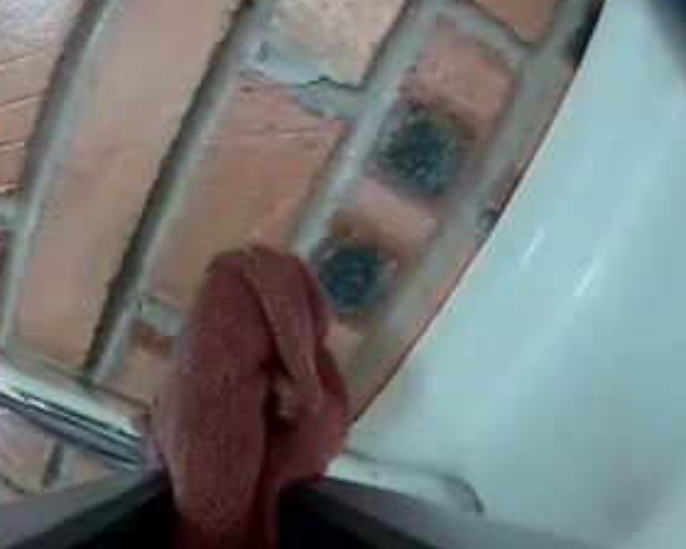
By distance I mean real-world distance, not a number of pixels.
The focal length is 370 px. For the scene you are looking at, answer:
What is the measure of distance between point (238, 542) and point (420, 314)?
13.4 cm

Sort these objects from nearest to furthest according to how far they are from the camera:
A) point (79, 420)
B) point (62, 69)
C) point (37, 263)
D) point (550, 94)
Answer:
1. point (79, 420)
2. point (62, 69)
3. point (37, 263)
4. point (550, 94)

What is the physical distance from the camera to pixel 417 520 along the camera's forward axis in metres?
0.074

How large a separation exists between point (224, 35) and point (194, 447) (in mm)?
152

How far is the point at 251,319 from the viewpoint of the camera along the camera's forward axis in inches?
3.59

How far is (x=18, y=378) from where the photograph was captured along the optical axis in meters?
0.084

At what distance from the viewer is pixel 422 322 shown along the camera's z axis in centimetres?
18.8

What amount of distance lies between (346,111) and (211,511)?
0.151 m

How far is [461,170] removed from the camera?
0.558 ft

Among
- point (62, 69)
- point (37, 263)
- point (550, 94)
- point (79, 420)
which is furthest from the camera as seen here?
point (550, 94)

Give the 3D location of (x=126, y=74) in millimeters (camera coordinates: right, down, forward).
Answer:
(-86, -87, 127)

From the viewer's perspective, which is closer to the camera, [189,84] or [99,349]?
[189,84]

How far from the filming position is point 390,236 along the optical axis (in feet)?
0.564

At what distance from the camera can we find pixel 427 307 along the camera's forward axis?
0.611 feet

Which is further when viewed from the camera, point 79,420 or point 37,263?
point 37,263

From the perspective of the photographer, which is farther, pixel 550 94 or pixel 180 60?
pixel 550 94

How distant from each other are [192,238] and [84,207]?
0.053m

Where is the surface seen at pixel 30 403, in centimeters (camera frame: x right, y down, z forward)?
(-9.5, 4.1, 8.4)

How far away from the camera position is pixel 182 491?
0.252 feet

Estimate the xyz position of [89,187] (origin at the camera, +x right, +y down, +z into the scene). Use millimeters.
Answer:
(-110, -41, 136)

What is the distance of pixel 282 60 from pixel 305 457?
0.146 metres

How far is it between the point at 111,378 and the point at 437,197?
187mm

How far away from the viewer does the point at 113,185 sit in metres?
0.139
